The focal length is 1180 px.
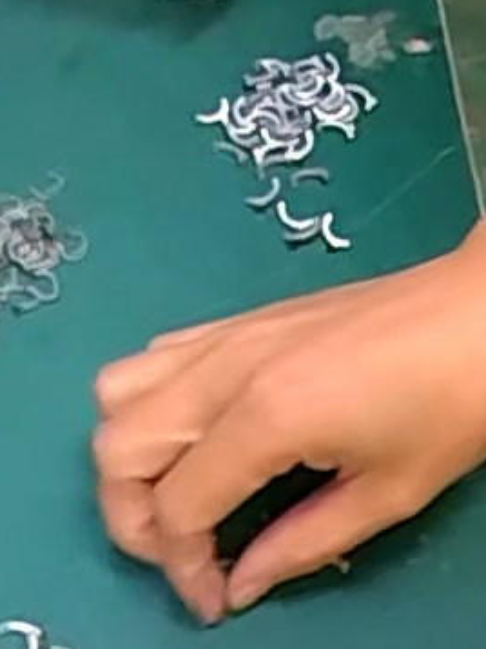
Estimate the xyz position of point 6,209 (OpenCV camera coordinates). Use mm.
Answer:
(-81, -40, 407)

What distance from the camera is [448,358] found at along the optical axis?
0.961 feet

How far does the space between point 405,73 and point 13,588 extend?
24.6 cm

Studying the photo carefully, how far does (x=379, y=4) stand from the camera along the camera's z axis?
47.6 centimetres

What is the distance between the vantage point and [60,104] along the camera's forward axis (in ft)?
1.466

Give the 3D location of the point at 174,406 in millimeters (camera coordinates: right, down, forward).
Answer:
(-17, 21, 308)

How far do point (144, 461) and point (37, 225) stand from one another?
125 mm

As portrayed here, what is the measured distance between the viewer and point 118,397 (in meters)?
0.319

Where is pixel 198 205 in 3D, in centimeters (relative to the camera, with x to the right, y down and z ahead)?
(-1.6, -4.2, 41.4)

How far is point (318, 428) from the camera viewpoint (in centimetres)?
28.8

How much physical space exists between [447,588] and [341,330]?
0.275 ft

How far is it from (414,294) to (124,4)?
22.1 centimetres

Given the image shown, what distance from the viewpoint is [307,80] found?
44.9 centimetres

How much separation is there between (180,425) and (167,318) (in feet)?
0.277

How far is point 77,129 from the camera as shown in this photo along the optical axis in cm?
44.0

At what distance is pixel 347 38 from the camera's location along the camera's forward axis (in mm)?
464

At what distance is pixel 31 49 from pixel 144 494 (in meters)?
0.218

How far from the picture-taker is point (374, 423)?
0.291 m
